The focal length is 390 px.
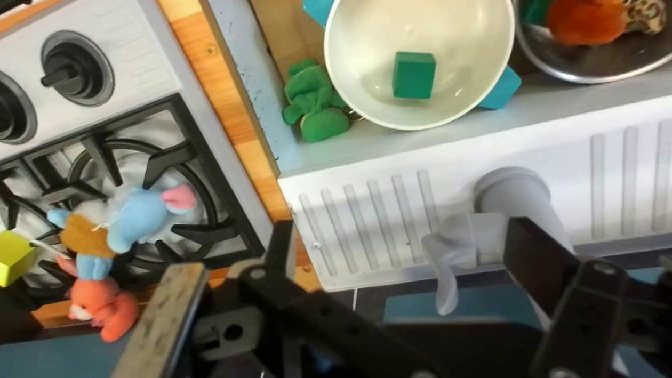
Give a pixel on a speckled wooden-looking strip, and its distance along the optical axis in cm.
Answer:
(159, 324), 9.1 cm

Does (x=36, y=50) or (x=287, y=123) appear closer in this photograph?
(x=36, y=50)

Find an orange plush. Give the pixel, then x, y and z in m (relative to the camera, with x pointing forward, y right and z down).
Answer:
[583,22], at (0.245, 0.155, -0.104)

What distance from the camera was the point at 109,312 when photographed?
0.318 meters

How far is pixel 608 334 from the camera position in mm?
78

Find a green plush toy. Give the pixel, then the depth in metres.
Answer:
(317,105), 0.333 metres

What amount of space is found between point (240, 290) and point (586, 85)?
28.1cm

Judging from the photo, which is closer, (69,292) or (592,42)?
(592,42)

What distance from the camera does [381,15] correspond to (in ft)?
0.993

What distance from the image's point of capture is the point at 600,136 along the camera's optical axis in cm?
24.4

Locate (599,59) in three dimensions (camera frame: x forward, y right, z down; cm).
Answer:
(27.2, 18.3, -9.0)

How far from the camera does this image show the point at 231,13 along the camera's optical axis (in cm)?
27.8

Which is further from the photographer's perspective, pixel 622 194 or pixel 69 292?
pixel 69 292

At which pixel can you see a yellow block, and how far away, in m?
(15, 256), 0.321 m

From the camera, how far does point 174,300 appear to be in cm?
10.0

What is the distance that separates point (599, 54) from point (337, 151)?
0.198 meters

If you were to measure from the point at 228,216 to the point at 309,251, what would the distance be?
73mm

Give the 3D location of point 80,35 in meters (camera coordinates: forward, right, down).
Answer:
(0.249, -0.162, -0.098)

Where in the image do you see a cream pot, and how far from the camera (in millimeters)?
(365, 35), 310 millimeters

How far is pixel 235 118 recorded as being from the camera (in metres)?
0.274

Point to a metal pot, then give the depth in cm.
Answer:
(578,78), 26.7 cm

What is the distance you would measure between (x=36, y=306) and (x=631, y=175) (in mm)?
498

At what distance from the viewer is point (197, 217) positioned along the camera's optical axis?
29.2cm
